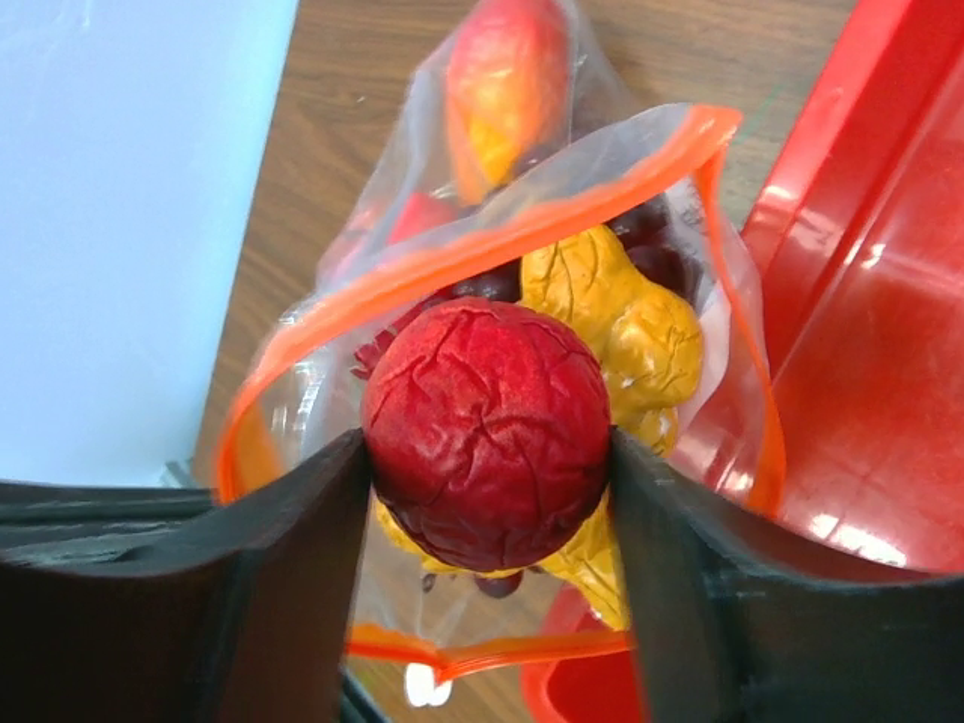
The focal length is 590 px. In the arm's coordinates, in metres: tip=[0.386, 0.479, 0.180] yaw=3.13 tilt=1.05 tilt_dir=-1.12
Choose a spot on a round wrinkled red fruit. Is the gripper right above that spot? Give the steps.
Round wrinkled red fruit: at (485, 430)
Where the gripper would land: (488, 442)
Error right in the image ≈ 0.016 m
Error up in the image ≈ 0.006 m
Image right, in the arm's axes = (cos(yaw), sin(yaw)) = (cos(3.13), sin(3.13)) = (-1.000, 0.012)
Image up, in the arm's axes = (-sin(yaw), cos(yaw)) = (-0.012, -1.000)
Move = error right × image right + error up × image up = 0.016 × (-1.000, 0.012) + 0.006 × (-0.012, -1.000) = (-0.016, -0.006) m
New position = tip + move = (0.386, 0.479) + (-0.016, -0.006) = (0.370, 0.473) m
Distance to move = √((-0.016)² + (-0.006)²) = 0.017 m
Lined up (within 0.02 m)? 0.017 < 0.02, so yes
